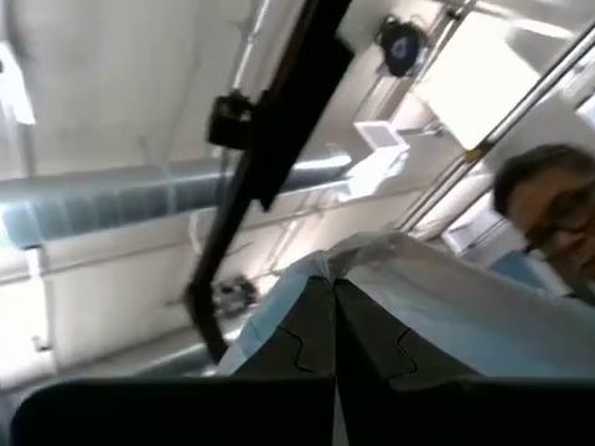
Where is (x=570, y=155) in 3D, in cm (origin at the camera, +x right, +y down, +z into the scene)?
(41.3, -10.2, 59.7)

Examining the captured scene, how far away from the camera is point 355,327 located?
2.98 inches

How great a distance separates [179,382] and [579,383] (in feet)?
0.116

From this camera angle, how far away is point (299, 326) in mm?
74

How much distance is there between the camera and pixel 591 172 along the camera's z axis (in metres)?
0.571

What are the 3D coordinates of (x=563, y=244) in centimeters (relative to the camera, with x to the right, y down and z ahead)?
(37.9, 3.1, 56.3)

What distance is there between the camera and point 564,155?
59.9 centimetres

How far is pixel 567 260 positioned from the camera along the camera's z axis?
565 millimetres

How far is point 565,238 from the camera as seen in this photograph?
56.0 cm

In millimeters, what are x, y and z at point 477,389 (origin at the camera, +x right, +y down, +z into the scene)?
(17, 16, 38)

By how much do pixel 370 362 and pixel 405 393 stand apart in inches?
0.43

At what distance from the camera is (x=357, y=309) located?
0.083 metres

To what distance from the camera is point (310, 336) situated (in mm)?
70

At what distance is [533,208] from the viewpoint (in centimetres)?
59.2
